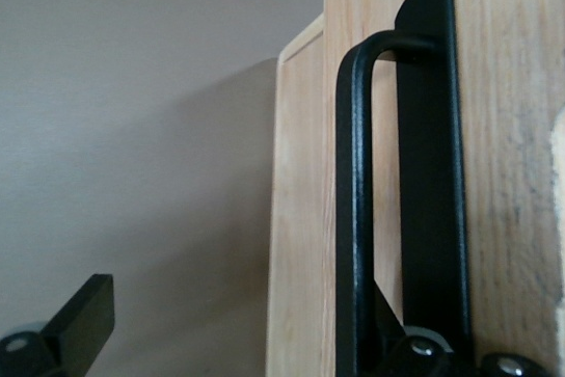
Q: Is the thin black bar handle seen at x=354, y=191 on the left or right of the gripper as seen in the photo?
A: Right.
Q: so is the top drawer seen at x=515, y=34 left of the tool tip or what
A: No.
